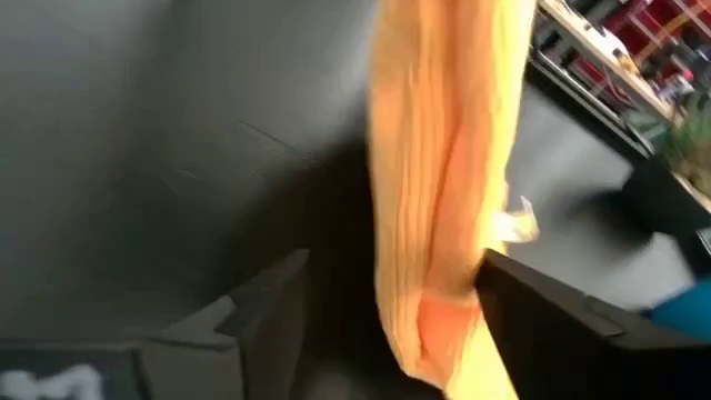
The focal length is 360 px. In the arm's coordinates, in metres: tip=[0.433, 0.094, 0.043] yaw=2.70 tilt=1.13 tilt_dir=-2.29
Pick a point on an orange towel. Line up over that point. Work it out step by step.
Orange towel: pixel (450, 50)
Spot straight below the gripper: (393, 262)
Offset right in the picture ≈ -0.014 m (measured parallel to the ground, though from here the point appears right of the landing spot)
Offset up in the picture ≈ 0.031 m
Picture right, in the arm's axes = (cos(yaw), sin(yaw)) = (cos(2.70), sin(2.70)) = (-0.904, 0.427)
Picture up, in the arm's axes = (-sin(yaw), cos(yaw)) = (-0.427, -0.904)
Move = offset right × picture right + offset up × picture up = -0.014 × (-0.904, 0.427) + 0.031 × (-0.427, -0.904) = (-0.001, -0.034) m
Goal = tip + move = (0.433, 0.094) + (-0.001, -0.034) = (0.432, 0.060) m
Distance to move = √((-0.001)² + (-0.034)²) = 0.034 m
Lined up to begin with (within 0.02 m)? 0.034 ≥ 0.02, so no
